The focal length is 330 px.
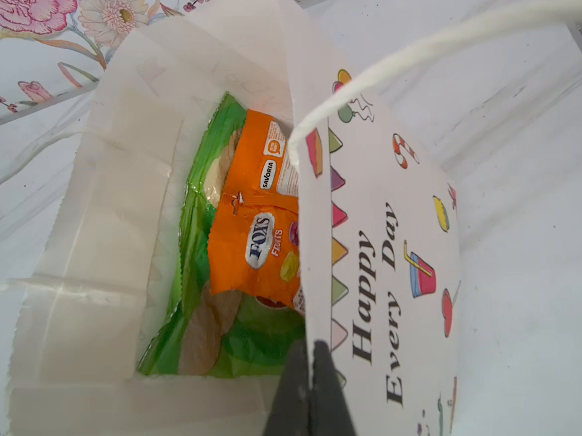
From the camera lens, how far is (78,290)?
0.166 metres

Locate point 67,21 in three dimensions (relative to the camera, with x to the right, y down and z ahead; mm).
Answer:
(-365, -301, 527)

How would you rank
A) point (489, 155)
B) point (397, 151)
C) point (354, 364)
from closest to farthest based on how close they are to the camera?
1. point (354, 364)
2. point (397, 151)
3. point (489, 155)

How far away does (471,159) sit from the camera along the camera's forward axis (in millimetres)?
345

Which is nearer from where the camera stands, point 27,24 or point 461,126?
point 461,126

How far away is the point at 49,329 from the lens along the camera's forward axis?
15.5 centimetres

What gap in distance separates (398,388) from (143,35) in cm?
21.1

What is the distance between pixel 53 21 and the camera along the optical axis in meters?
0.526

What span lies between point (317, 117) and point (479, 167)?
303 mm

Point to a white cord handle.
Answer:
(510, 23)

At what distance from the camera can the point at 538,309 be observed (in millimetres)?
297

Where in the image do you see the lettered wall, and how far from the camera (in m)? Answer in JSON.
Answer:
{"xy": [382, 250], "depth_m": 0.142}

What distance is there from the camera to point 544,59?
34.0cm

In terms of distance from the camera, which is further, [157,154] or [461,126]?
[461,126]

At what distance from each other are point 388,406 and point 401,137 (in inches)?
5.16

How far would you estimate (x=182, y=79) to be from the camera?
211mm

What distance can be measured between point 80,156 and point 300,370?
0.152 meters

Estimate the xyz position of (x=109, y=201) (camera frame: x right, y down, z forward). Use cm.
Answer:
(-9.6, -0.9, 18.1)

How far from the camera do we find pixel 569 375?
0.281m
